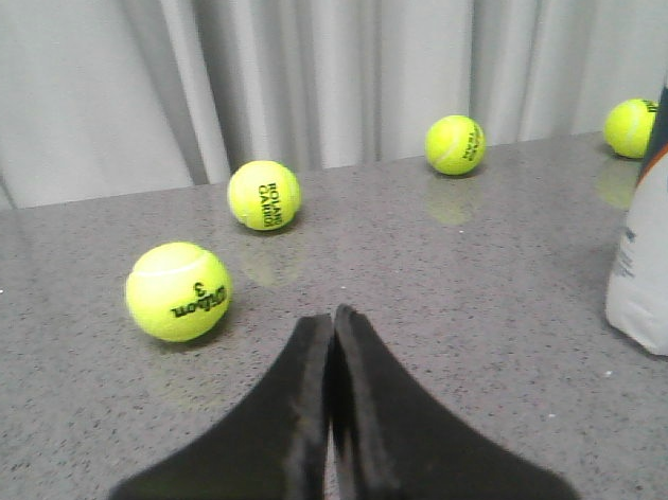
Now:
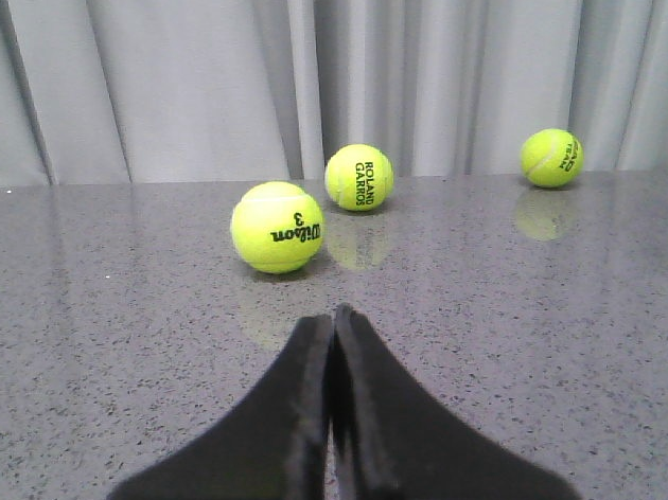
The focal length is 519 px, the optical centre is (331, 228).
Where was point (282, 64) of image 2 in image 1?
[166, 62]
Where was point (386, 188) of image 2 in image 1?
[293, 206]
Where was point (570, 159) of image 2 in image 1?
[473, 148]
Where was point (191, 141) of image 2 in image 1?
[75, 157]
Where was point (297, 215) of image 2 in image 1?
[197, 285]
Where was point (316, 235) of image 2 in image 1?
[222, 298]
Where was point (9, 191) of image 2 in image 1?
out of view
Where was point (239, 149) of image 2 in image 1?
[131, 160]
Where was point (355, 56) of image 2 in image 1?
[247, 51]
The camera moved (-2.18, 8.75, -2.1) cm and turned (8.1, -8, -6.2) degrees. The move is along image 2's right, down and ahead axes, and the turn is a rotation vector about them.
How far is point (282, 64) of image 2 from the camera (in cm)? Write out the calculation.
Same point in image 1: (166, 62)
Lens distortion: small
Without the rotation = (166, 62) rotated by (-8.1, 8, 6.2) degrees = (261, 132)
Parallax in y = 132 - 64 = 68 px
Pixels from centre = 132 - 228 = -96 px
Depth = (focal length * move down - pixels from centre * move ahead) / parallax = (519 * 8.75 - (-96) * (-2.1)) / 68 = (4541.25 - 201.6) / 68 = 4339.65 / 68 = 63.8 cm
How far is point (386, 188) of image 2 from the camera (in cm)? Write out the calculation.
Same point in image 1: (293, 206)
Lens distortion: small
Without the rotation = (293, 206) rotated by (-8.1, 8, 6.2) degrees = (364, 279)
Parallax in y = 279 - 188 = 91 px
Pixels from centre = 279 - 228 = 51 px
Depth = (focal length * move down - pixels from centre * move ahead) / parallax = (519 * 8.75 - 51 * (-2.1)) / 91 = (4541.25 - (-107.1)) / 91 = 4648.35 / 91 = 51.1 cm
